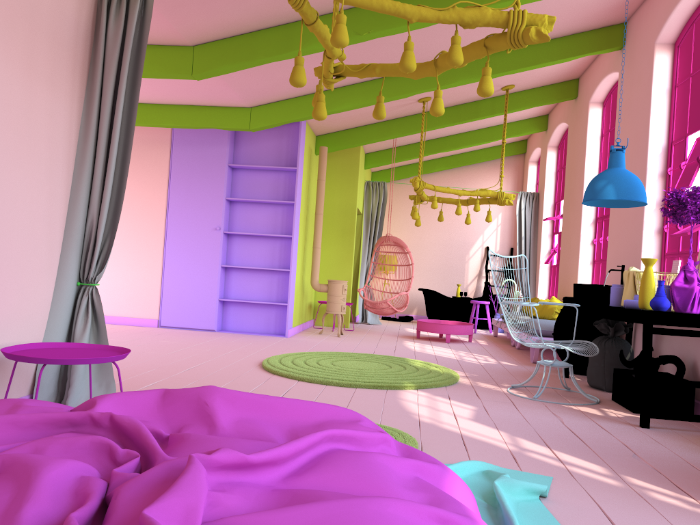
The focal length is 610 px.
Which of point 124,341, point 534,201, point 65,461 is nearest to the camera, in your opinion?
point 65,461

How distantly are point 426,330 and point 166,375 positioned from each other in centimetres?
497

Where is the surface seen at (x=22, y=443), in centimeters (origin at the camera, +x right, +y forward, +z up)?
(-93, 172, -49)

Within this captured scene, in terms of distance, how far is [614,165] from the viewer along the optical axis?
522 centimetres

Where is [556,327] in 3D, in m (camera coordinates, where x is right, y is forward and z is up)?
(2.30, 6.75, -0.64)

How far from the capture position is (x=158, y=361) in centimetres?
561

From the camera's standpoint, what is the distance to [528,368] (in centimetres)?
690

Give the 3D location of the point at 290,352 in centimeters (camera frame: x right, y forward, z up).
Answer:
(-68, 686, -94)

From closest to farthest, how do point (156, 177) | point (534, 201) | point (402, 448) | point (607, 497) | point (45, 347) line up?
point (402, 448) → point (607, 497) → point (45, 347) → point (156, 177) → point (534, 201)

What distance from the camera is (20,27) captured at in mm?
3216

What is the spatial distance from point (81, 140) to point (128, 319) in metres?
5.14

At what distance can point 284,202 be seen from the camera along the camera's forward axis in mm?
8401

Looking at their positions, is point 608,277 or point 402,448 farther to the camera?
point 608,277

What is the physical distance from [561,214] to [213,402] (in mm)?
9389

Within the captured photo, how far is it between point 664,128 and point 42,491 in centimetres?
658

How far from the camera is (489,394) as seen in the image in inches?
200

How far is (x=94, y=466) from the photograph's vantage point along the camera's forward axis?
1.63m

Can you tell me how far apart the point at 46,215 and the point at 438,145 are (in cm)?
879

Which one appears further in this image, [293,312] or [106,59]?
[293,312]

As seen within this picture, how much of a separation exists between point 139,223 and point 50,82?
5215mm

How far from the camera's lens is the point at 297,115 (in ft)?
24.7

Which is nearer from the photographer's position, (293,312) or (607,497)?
(607,497)

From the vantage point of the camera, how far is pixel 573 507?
8.50ft
